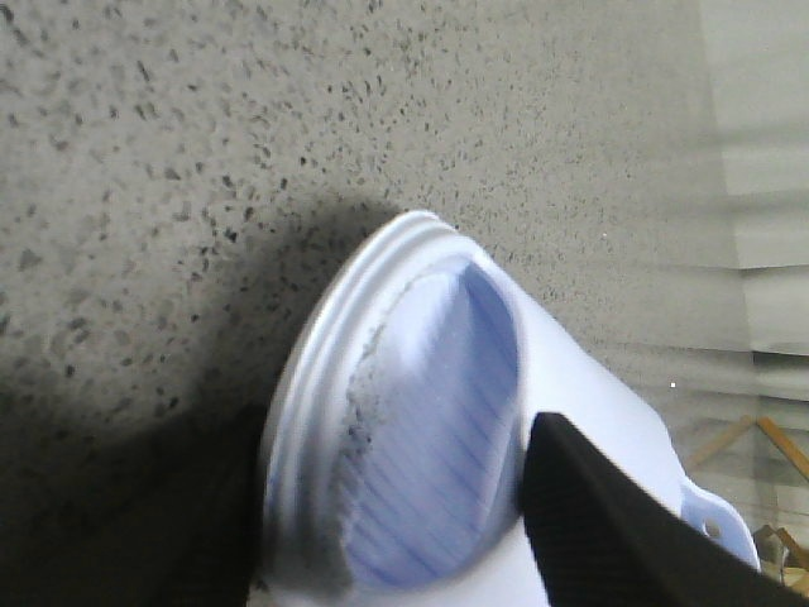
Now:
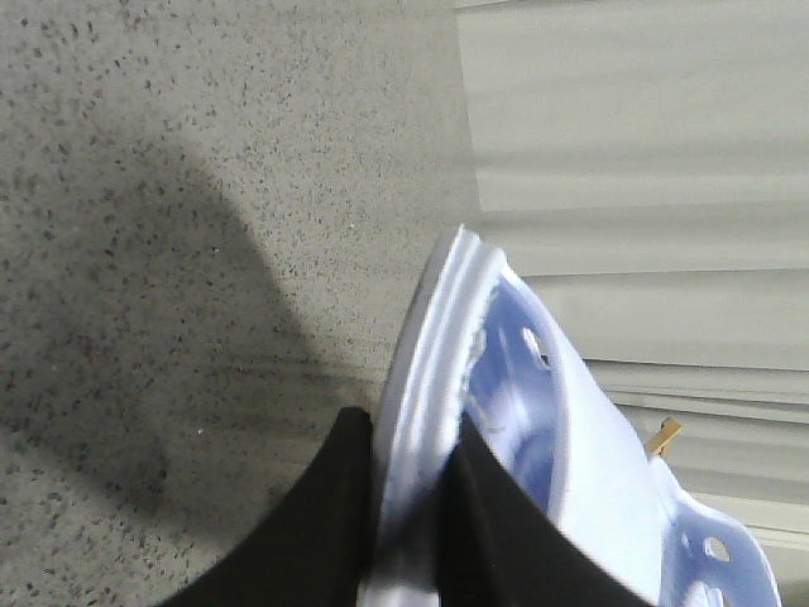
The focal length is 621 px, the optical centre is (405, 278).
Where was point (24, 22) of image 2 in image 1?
[330, 88]
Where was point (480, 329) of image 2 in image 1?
moved
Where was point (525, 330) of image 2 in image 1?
moved
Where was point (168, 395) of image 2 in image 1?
hidden
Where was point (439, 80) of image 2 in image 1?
[682, 57]
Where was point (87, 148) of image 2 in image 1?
[382, 202]
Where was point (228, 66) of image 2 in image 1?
[491, 91]
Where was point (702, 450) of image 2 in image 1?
out of view
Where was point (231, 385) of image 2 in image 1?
hidden
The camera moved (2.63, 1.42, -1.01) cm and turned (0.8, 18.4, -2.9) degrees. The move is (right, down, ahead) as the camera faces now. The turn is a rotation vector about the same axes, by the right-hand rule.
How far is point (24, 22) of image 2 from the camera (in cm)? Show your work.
Match in image 1: (330, 88)
Lens distortion: small
With the camera's turn undone = (330, 88) rotated by (-0.8, -18.4, 2.9) degrees = (124, 71)
Shift in x = 124 - 24 = 100 px
Pixels from centre = 124 - 405 = -281 px
Depth = (focal length * move right - pixels from centre * move ahead) / shift = (621 * 2.63 - (-281) * (-1.01)) / 100 = (1633.23 - 283.81) / 100 = 1349.42 / 100 = 13.5 cm
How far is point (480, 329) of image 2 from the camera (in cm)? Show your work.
Match in image 1: it moved, so can't triangulate
Depth by eye ≈ 10.9 cm
